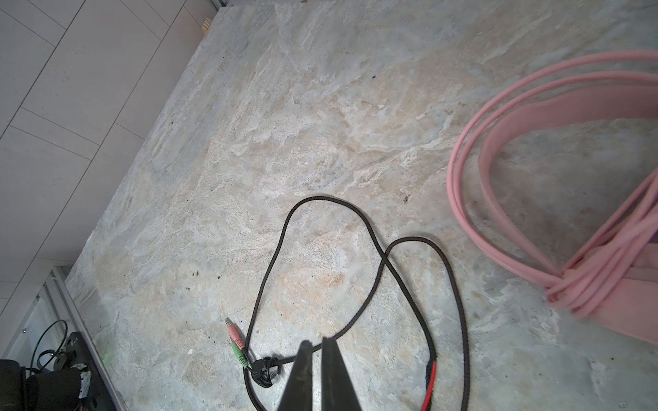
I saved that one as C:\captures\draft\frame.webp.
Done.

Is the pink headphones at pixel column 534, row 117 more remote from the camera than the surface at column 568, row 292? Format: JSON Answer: {"result": true}
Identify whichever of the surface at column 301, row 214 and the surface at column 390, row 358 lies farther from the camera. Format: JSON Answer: {"result": "surface at column 301, row 214"}
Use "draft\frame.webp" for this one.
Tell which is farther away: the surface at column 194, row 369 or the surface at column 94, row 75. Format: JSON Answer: {"result": "surface at column 94, row 75"}
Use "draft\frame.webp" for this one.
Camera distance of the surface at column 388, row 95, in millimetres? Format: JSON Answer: {"result_mm": 309}
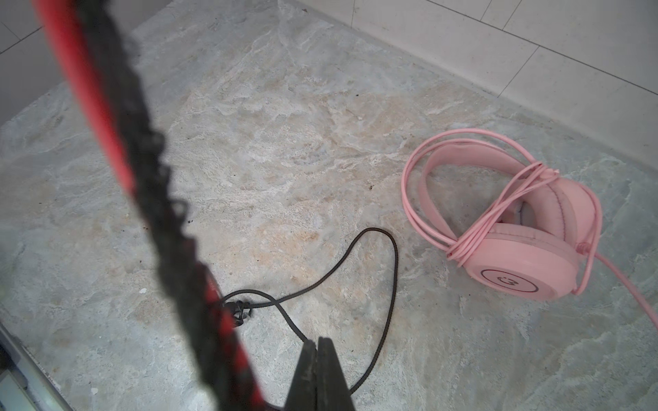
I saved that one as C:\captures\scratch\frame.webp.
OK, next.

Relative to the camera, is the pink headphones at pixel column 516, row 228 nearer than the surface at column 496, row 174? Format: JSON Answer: {"result": true}
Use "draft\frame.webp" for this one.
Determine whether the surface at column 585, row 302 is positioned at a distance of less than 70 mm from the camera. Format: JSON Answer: {"result": false}
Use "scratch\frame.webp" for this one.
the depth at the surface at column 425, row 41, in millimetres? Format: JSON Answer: {"result_mm": 454}
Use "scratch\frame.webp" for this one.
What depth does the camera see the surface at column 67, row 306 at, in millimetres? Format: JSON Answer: {"result_mm": 307}
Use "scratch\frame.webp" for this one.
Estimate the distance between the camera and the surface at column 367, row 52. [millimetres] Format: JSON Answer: {"result_mm": 462}
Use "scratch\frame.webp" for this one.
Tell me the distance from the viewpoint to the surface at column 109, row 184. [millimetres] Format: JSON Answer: {"result_mm": 367}
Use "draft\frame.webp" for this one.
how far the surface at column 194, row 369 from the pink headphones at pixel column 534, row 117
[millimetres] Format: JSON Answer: {"result_mm": 463}
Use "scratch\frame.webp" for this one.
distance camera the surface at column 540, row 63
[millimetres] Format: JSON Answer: {"result_mm": 381}
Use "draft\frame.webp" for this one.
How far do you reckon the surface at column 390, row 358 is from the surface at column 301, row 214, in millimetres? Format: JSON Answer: {"result_mm": 186}
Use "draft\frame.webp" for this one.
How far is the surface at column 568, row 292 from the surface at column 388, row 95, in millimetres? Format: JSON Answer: {"result_mm": 265}
